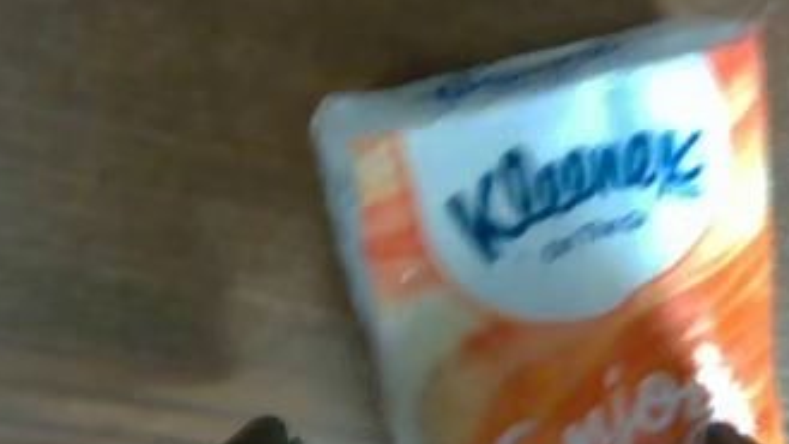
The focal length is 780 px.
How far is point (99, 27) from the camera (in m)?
0.10
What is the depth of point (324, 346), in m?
0.11
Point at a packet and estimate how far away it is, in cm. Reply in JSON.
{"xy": [550, 188], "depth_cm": 7.9}
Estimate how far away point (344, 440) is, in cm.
11.3
